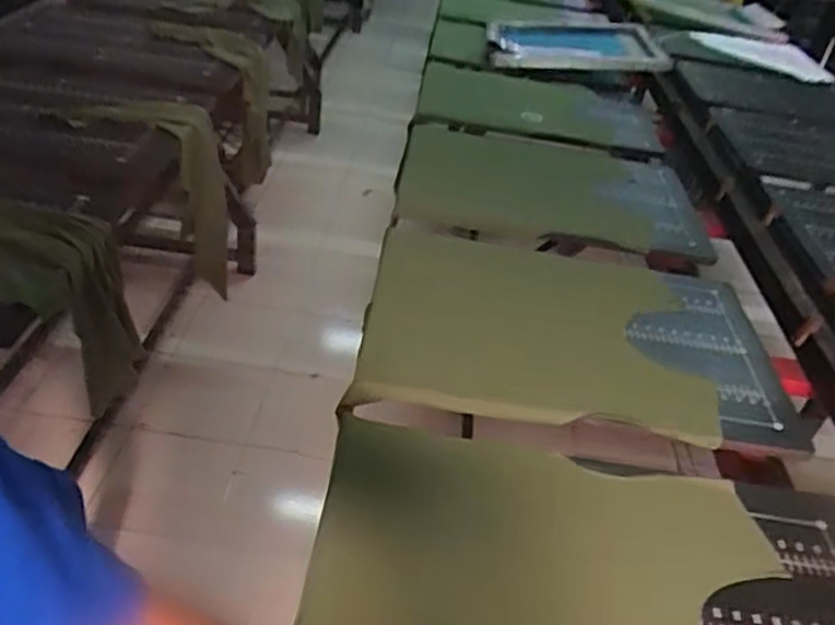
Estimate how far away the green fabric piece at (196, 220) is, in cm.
147.3
